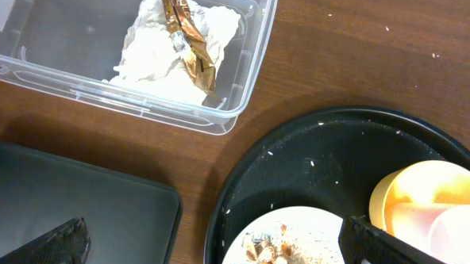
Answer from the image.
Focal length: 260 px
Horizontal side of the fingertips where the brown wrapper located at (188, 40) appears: left
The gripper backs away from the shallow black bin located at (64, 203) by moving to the right.
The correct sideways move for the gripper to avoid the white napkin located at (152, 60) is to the right.
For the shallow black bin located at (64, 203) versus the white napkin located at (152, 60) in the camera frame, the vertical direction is down.
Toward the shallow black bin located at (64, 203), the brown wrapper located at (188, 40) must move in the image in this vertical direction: down.
